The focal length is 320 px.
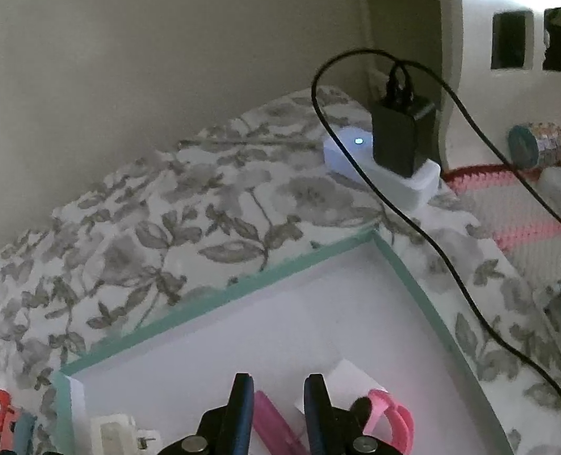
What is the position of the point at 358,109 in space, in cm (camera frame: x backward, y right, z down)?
(-41.7, 10.5, -16.7)

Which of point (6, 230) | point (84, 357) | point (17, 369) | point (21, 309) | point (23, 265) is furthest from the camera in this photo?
point (6, 230)

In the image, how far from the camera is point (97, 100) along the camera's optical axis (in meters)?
0.416

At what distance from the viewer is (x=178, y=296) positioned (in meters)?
0.270

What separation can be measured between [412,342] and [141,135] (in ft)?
1.576

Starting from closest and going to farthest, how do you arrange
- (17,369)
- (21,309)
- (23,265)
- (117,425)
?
(117,425), (17,369), (21,309), (23,265)

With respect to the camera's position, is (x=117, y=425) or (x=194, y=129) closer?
(x=117, y=425)

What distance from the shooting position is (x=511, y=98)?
27.1 cm

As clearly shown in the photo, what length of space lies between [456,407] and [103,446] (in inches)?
9.58

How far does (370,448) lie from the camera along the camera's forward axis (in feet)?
0.213

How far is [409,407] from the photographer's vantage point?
0.554 feet

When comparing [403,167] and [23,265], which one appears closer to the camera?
[403,167]

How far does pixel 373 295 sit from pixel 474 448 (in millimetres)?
132

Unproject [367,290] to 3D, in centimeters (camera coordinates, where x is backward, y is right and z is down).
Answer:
(-23.0, 6.4, 4.5)

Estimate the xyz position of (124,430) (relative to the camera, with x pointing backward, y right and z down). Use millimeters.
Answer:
(-170, -109, 134)

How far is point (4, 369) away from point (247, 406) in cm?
37.5

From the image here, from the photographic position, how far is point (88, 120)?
428mm

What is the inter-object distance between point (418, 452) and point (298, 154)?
31.4 centimetres

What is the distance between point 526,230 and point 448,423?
0.683ft

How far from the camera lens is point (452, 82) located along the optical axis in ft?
0.827

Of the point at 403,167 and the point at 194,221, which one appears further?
the point at 194,221

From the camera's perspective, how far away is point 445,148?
0.303 m

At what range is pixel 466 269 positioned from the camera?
0.228 m
